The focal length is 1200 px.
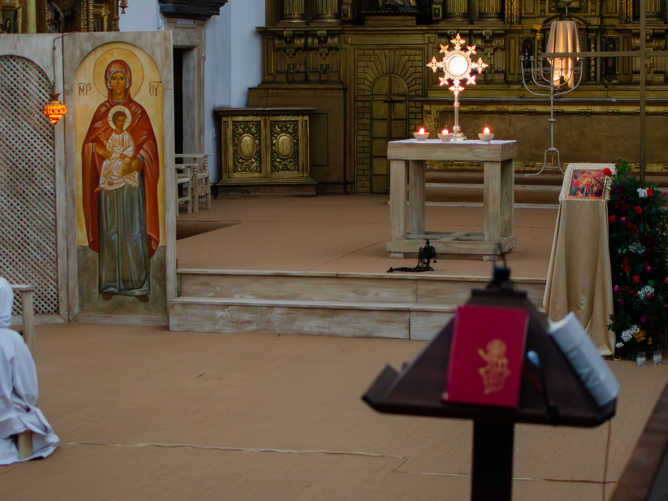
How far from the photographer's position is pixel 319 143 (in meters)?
17.1

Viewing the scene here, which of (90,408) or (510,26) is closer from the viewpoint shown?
(90,408)

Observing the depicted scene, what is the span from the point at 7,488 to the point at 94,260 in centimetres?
438

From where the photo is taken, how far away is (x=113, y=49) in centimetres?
970

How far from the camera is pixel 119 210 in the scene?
984 cm

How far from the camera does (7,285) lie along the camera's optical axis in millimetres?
6212

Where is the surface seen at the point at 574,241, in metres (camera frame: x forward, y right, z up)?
(8.68, 1.74, 0.06)

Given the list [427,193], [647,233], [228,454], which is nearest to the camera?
[228,454]

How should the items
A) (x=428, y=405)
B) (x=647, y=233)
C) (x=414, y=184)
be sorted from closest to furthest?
(x=428, y=405) → (x=647, y=233) → (x=414, y=184)

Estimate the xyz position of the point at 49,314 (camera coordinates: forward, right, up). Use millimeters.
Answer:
(10132, -2398, -542)

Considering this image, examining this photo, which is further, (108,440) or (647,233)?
(647,233)

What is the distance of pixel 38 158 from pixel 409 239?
10.8 feet

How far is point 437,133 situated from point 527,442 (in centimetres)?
976

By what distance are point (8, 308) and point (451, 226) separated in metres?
7.46

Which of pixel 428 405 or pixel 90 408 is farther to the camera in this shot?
pixel 90 408

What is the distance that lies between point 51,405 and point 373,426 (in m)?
2.05

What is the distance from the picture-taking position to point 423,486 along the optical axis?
5746 mm

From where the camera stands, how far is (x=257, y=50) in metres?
17.3

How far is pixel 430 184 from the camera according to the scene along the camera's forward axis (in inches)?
623

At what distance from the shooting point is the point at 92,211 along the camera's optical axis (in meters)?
9.91

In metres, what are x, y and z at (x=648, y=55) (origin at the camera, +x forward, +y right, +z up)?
(8.53, 2.23, 1.38)

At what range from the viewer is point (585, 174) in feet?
28.6

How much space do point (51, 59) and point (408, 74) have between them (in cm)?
787
